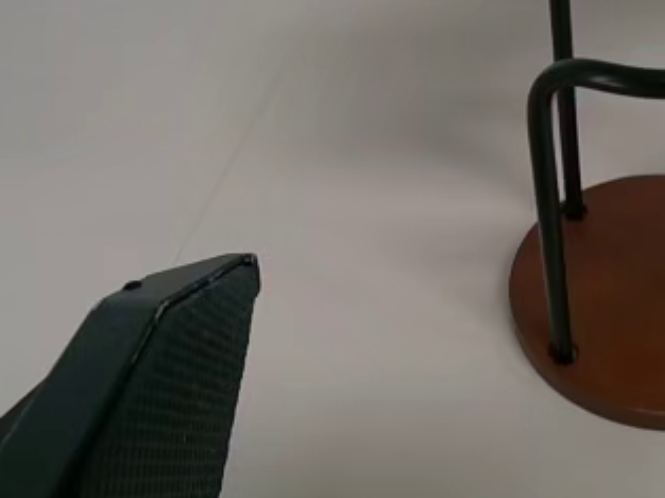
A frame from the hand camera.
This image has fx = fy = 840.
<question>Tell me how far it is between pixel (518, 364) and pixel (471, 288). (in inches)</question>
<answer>1.4</answer>
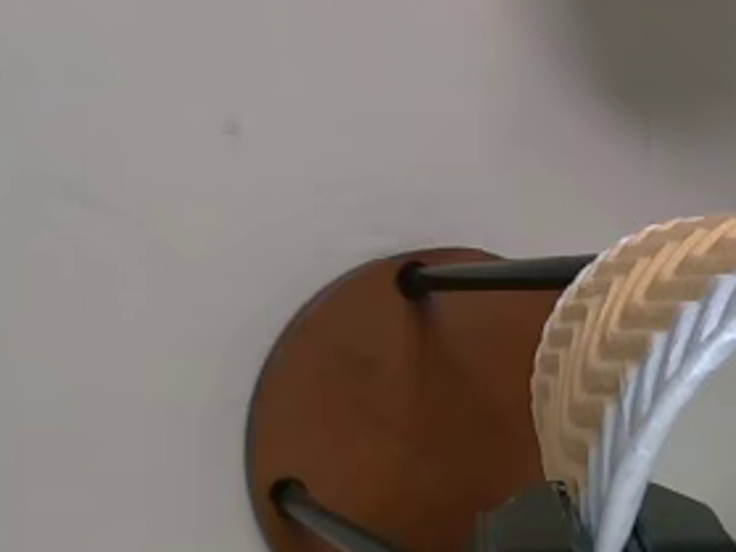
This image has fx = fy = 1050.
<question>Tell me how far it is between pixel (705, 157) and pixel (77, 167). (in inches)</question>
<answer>7.4</answer>
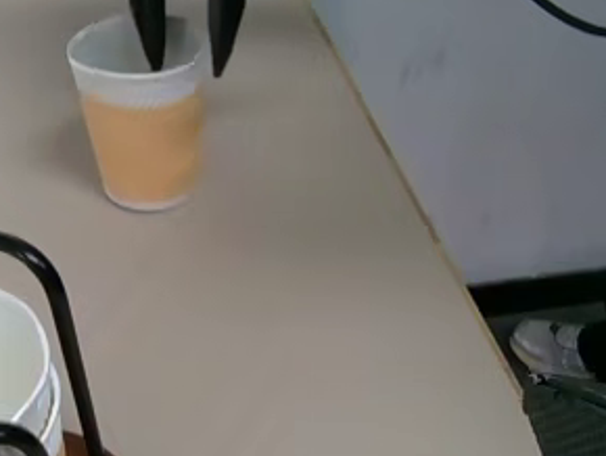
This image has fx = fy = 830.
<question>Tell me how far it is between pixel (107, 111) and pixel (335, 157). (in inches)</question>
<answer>5.0</answer>
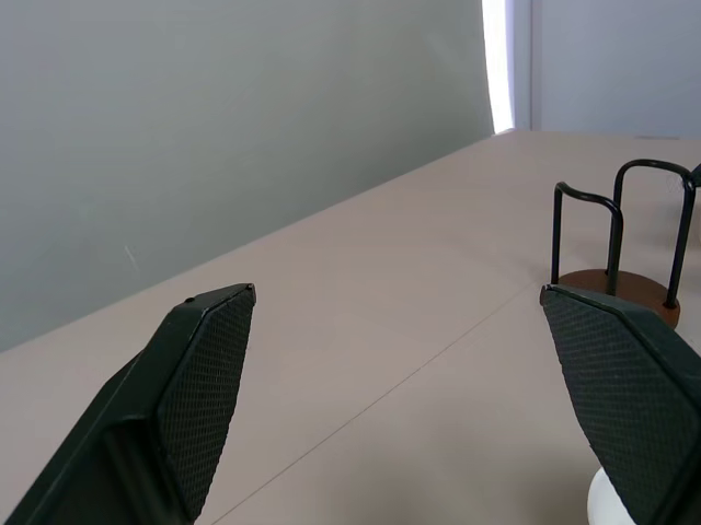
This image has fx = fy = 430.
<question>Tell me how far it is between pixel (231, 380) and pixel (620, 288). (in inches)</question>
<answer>14.7</answer>
